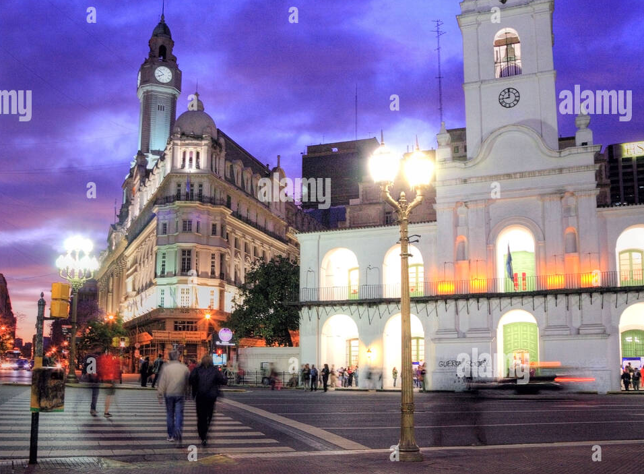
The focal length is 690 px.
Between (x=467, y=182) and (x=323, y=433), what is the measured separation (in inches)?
1146

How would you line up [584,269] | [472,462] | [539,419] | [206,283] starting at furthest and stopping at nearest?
1. [206,283]
2. [584,269]
3. [539,419]
4. [472,462]

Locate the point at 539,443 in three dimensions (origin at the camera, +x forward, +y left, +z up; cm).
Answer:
(1448, -447, -426)

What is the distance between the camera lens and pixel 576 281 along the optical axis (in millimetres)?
39259

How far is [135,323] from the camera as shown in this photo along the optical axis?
75758mm

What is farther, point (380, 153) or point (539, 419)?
point (539, 419)

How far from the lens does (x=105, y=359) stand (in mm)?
17997

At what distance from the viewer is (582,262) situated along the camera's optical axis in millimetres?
39442

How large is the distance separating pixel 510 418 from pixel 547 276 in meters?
20.8

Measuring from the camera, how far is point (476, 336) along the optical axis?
40.6 meters

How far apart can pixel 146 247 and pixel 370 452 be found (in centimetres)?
6363

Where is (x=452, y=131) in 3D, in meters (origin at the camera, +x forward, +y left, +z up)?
(68.37, -12.84, 10.38)

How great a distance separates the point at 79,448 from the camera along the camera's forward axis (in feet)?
41.1

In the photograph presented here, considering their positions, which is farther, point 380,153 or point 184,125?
point 184,125

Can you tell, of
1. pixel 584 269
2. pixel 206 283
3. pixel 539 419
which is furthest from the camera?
pixel 206 283

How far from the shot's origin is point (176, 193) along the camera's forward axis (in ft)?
215

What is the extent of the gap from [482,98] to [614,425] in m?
28.9

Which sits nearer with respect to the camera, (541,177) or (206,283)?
(541,177)

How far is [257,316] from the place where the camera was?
52.3m

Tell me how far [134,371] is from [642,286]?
57732 millimetres

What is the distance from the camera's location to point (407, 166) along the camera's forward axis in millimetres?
13058

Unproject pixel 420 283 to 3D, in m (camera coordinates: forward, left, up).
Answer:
(43.70, -6.19, -2.92)

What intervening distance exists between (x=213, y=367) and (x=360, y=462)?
3.71 metres
